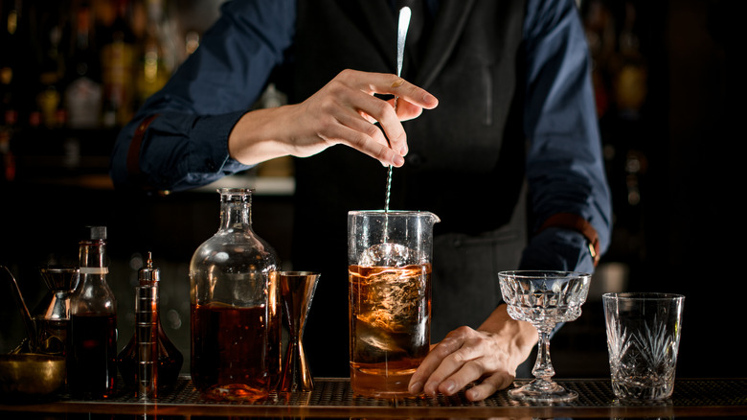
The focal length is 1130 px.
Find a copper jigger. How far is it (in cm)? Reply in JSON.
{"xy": [295, 324], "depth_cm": 112.5}
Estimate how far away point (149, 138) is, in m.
1.488
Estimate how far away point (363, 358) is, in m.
1.104
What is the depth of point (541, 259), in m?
1.382
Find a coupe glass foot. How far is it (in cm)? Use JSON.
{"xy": [542, 392], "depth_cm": 111.8}
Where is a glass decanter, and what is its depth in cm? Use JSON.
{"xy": [234, 307], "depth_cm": 110.0}
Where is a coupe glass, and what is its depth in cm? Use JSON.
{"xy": [544, 316], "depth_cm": 112.2}
